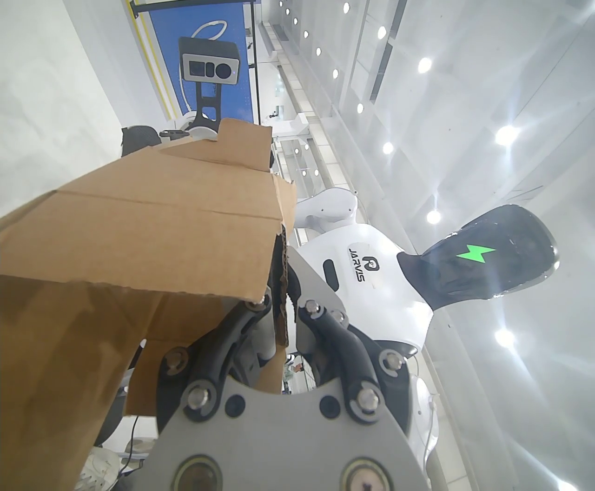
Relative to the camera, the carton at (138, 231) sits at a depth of 0.067 meters.
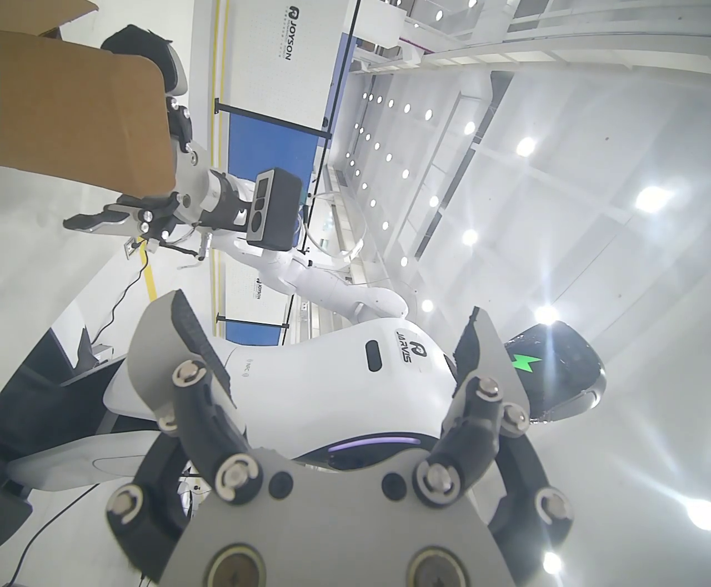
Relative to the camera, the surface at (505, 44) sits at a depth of 3.455 meters.
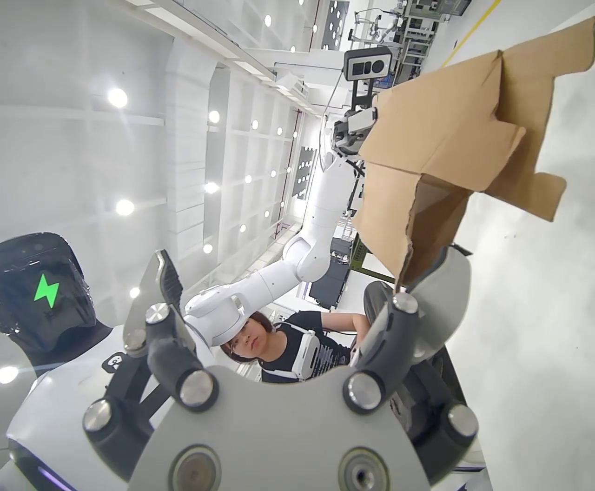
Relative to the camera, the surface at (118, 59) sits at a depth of 2.849 meters.
